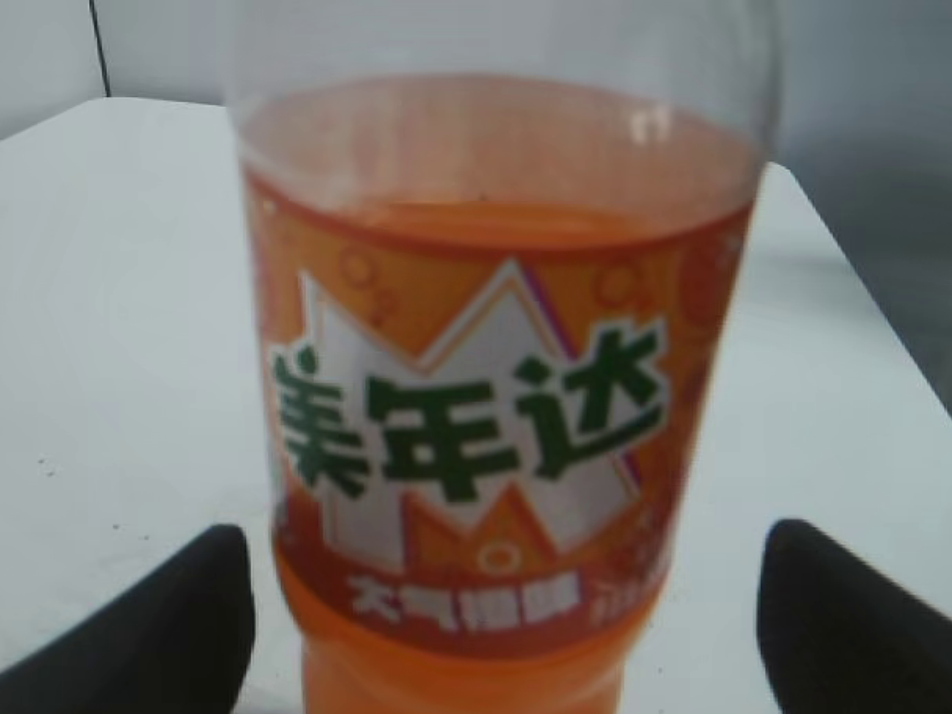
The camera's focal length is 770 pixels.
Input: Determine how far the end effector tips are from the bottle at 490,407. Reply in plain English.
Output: 5.5 centimetres from the fingertips.
